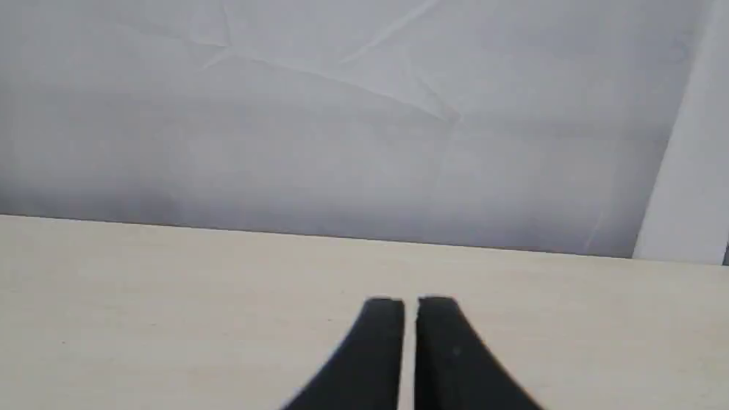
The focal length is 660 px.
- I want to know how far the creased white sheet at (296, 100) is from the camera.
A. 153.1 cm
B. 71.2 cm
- B
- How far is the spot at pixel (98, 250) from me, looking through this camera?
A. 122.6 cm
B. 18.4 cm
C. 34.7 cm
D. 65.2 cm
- D
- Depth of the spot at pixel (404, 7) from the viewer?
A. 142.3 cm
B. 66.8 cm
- B
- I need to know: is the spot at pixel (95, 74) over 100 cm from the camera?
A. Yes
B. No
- B
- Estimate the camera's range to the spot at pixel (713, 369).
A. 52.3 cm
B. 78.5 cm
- A
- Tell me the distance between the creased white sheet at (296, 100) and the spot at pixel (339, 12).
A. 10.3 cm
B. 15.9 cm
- A
